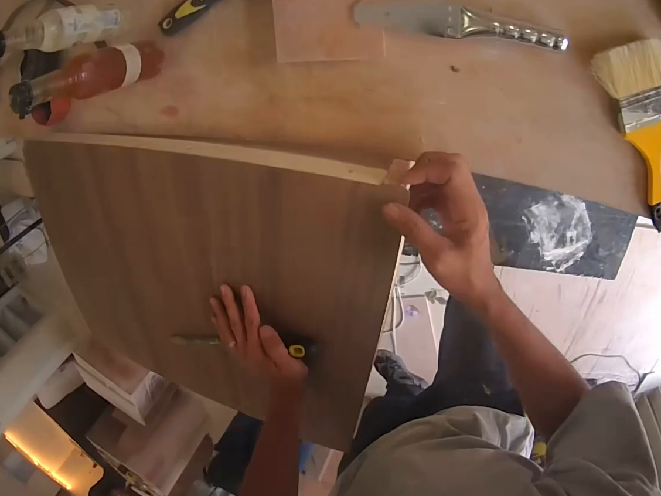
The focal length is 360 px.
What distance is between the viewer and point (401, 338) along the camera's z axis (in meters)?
1.557

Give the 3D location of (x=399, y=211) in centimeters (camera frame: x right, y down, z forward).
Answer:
(6.3, -3.3, 32.3)

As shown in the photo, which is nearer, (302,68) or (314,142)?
(302,68)

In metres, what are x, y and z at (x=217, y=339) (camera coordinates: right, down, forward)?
(-0.176, 0.144, 0.530)

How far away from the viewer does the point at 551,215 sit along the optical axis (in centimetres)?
65.4

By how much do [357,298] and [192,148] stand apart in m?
0.261

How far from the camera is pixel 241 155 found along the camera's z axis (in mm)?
366

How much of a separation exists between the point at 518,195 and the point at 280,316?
1.738 ft

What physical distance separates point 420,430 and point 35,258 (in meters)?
2.830

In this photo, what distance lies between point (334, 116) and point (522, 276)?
1140 mm

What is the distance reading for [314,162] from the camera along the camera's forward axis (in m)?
0.357

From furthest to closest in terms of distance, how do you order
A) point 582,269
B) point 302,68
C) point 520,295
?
point 520,295 > point 582,269 > point 302,68

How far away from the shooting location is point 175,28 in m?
0.339

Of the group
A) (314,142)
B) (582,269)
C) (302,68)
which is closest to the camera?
(302,68)

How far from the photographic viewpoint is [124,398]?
1.968m

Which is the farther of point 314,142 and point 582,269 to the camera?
point 582,269

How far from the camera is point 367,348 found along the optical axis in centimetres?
45.7

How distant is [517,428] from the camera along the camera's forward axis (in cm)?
45.7

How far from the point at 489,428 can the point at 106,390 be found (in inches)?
96.41

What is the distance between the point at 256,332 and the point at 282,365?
0.056 meters

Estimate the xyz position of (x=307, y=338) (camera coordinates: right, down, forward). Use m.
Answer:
(-0.031, 0.126, 0.486)

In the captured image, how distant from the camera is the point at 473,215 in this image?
0.301 meters
